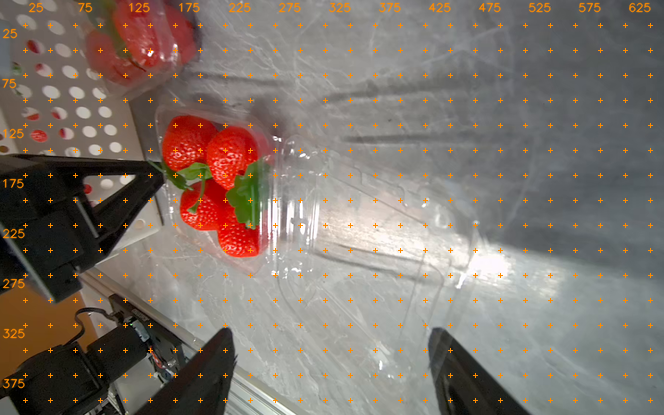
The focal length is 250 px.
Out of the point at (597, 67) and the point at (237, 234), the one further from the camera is the point at (237, 234).
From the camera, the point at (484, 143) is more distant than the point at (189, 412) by 3.9 centimeters.
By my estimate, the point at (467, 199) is 12.0 centimeters from the camera.
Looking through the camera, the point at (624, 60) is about 8.3 centimeters away.
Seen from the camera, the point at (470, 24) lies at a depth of 9.9 centimeters.
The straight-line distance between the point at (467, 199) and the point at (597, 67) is 6.1 centimeters.
